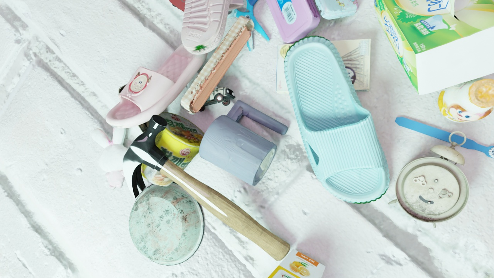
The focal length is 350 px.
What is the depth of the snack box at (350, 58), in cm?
58.1
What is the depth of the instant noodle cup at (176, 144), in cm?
62.9
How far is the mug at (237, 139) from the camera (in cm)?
59.7
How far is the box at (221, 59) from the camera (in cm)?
59.2
